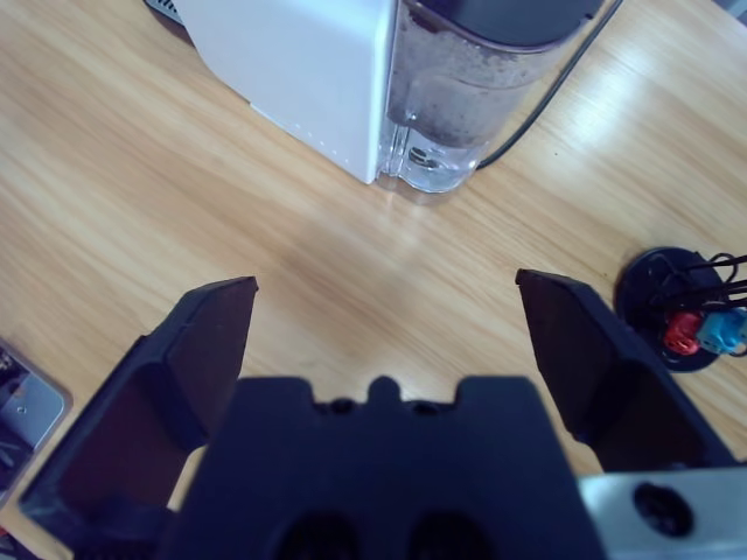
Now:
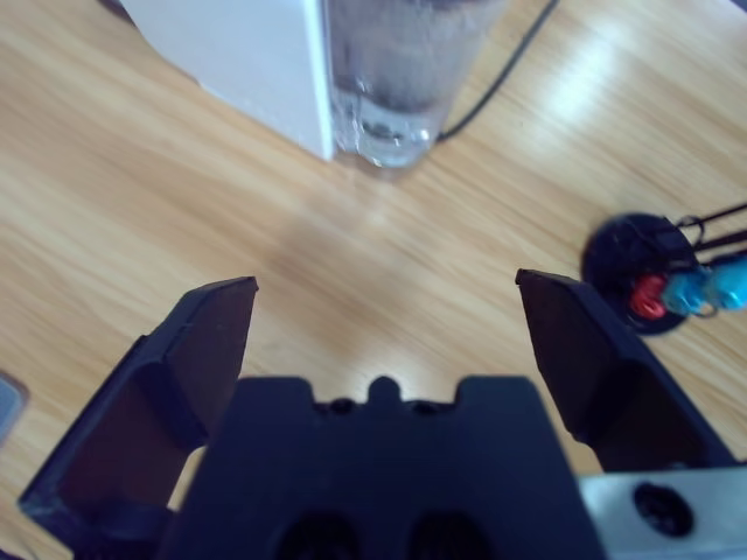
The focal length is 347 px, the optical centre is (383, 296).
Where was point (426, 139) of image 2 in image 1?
[468, 169]
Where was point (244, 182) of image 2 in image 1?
[288, 201]
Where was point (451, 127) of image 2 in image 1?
[490, 157]
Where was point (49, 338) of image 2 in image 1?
[93, 342]
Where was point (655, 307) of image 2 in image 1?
[689, 344]
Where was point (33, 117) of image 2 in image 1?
[89, 128]
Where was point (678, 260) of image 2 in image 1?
[714, 299]
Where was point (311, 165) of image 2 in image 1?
[352, 187]
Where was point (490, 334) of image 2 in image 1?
[521, 360]
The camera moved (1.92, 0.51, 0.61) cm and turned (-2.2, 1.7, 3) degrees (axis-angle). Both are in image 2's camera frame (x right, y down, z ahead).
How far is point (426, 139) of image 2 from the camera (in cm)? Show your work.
In image 1: (468, 169)
Lens distortion: small
With the camera's turn undone = (468, 169) rotated by (2.2, -1.7, -3) degrees = (451, 150)
Parallax in x = 451 - 426 = 25 px
Pixels from centre = 451 - 383 = 68 px
Depth = (focal length * move right - pixels from centre * move ahead) / parallax = (347 * 1.92 - 68 * 0.61) / 25 = (666.24 - 41.48) / 25 = 624.76 / 25 = 25.0 cm
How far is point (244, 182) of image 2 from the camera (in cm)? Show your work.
In image 1: (288, 201)
Lens distortion: small
With the camera's turn undone = (288, 201) rotated by (2.2, -1.7, -3) degrees = (270, 191)
Parallax in x = 270 - 244 = 26 px
Pixels from centre = 270 - 383 = -113 px
Depth = (focal length * move right - pixels from centre * move ahead) / parallax = (347 * 1.92 - (-113) * 0.61) / 26 = (666.24 - (-68.93)) / 26 = 735.17 / 26 = 28.3 cm
